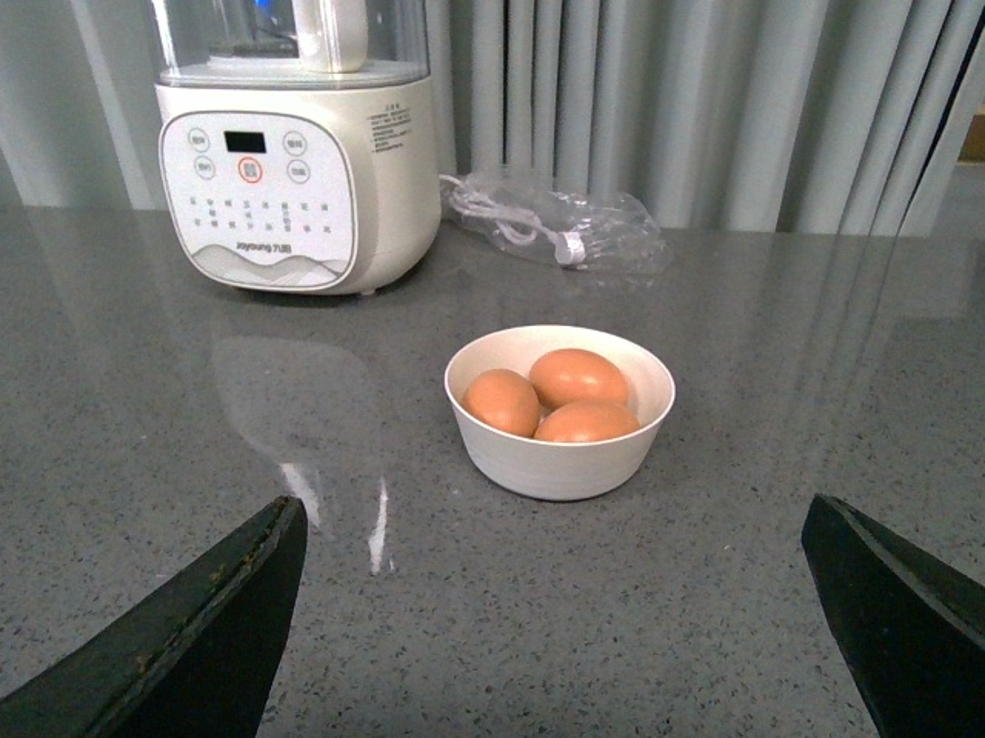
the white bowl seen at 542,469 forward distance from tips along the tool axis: 15cm
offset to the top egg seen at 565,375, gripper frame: 3cm to the right, 10cm down, 22cm forward
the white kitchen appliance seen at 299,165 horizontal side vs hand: Left
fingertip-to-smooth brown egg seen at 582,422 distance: 19cm
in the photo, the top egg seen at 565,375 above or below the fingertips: Above
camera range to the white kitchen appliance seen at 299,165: 43cm
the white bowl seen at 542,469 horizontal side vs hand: Right
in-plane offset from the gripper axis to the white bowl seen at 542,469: 1cm to the right, 11cm down
